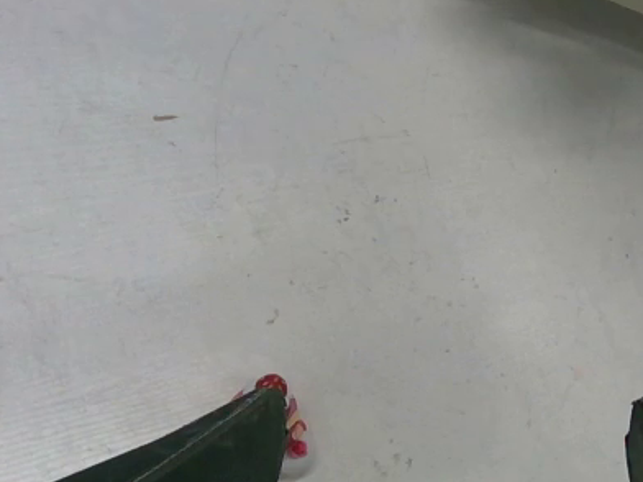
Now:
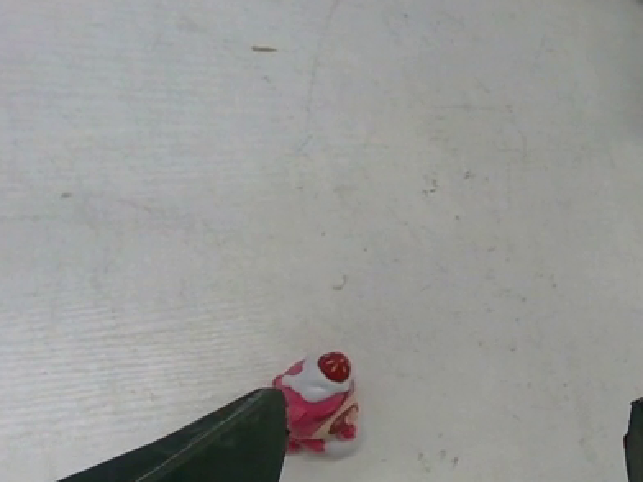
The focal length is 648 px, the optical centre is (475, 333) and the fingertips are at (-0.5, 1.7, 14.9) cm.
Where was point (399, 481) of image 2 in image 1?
out of view
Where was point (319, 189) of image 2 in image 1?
[237, 235]
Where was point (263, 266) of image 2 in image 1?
[196, 313]
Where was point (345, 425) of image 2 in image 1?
[293, 442]
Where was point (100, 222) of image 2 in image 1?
[34, 298]
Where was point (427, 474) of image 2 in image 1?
[385, 479]
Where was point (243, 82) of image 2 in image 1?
[150, 150]
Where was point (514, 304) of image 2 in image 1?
[441, 309]
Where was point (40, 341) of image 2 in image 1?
out of view
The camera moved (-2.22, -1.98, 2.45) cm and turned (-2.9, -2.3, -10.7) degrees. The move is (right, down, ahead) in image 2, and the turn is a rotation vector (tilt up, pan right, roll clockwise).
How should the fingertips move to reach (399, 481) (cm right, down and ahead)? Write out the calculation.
Same point in image 1: out of view, so can't triangulate
Estimated depth ≈ 32.3 cm
Right of the camera = (x - centre x) × depth / focal length = (399 - 475) × 32.3 / 648 = -3.8 cm
Down from the camera = (y - centre y) × depth / focal length = (481 - 333) × 32.3 / 648 = 7.4 cm
Offset = (right, down, depth) - fingertips = (-3.8, 7.4, 32.3) - (-0.5, 1.7, 14.9) = (-3.3, 5.7, 17.4) cm
If I closed now, would that point be between the fingertips? no
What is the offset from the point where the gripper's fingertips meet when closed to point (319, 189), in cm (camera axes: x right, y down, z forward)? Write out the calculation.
Same point in image 1: (237, 235)
Lens distortion: small
Without the rotation = (237, 235) rotated by (2.9, 2.3, 10.7) degrees = (289, 163)
Parallax in x = 289 - 319 = -30 px
Pixels from centre = 289 - 475 = -186 px
Depth = (focal length × move right - pixels from centre × move ahead) / parallax = (648 × (-2.22) - (-186) × 2.45) / (-30) = (-1438.56 - (-455.7)) / (-30) = -982.86 / (-30) = 32.8 cm
Right of the camera ≈ -8.0 cm
Down from the camera ≈ -7.4 cm
Offset = (right, down, depth) - fingertips = (-8.0, -7.4, 32.8) - (-0.5, 1.7, 14.9) = (-7.5, -9.1, 17.9) cm
If I closed now, would that point be between the fingertips? no
